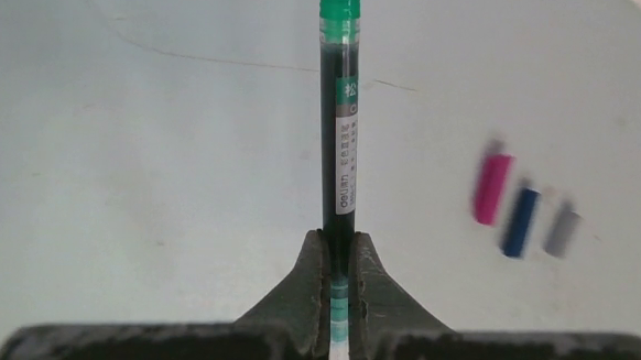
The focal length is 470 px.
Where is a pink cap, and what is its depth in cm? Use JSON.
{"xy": [496, 166], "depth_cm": 26.5}
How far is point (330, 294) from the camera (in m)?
0.094
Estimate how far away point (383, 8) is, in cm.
23.5
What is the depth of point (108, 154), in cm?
20.4
